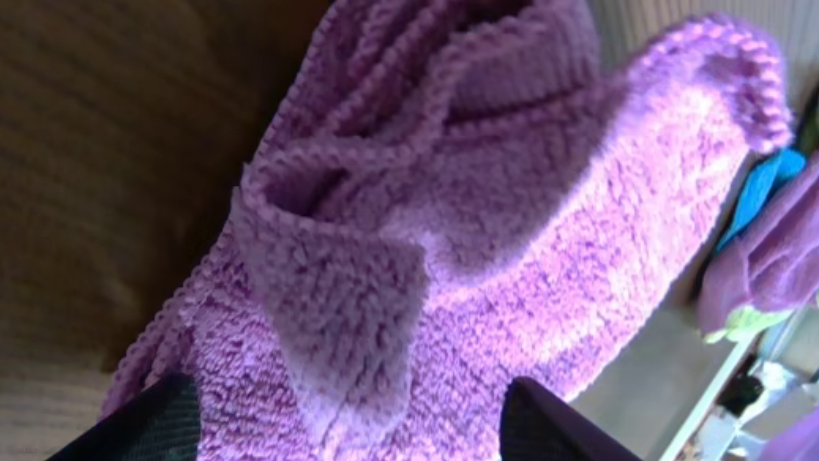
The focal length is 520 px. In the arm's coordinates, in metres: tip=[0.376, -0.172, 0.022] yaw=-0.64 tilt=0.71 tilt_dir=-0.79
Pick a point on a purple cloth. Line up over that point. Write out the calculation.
Purple cloth: pixel (478, 196)
Going straight down, the gripper lands at: (333, 394)
Error right in the picture: about 0.033 m
Error up in the picture: about 0.033 m
Picture right, in the arm's axes = (cos(yaw), sin(yaw)) = (cos(-0.64), sin(-0.64)) = (0.802, -0.597)
Picture up, in the arm's axes = (-sin(yaw), cos(yaw)) = (0.597, 0.802)
Move = error right * picture right + error up * picture up = 0.033 * (0.802, -0.597) + 0.033 * (0.597, 0.802) = (0.046, 0.007) m
New position = tip + move = (0.376, -0.172) + (0.046, 0.007) = (0.422, -0.165) m
Distance to move = sqrt(0.046^2 + 0.007^2) = 0.047 m
Lined up to begin with (within 0.02 m)? 0.047 >= 0.02, so no
